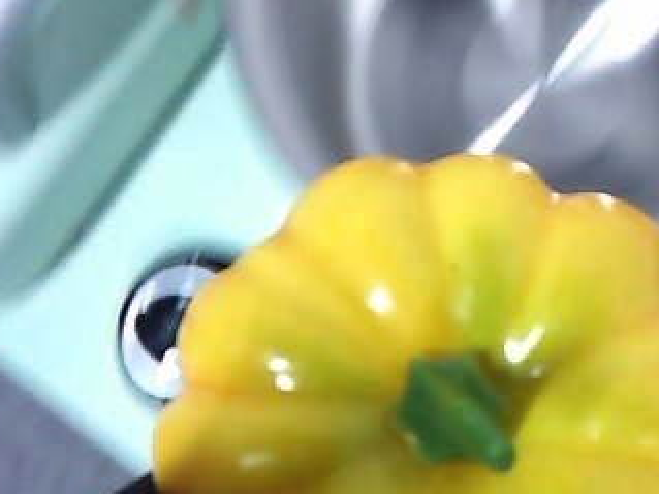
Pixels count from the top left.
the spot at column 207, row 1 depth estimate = 288 mm
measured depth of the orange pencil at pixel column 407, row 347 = not in view
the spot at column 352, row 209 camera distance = 113 mm
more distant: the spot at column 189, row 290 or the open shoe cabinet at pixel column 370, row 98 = not in frame
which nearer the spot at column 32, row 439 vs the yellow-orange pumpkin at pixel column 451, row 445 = the yellow-orange pumpkin at pixel column 451, row 445
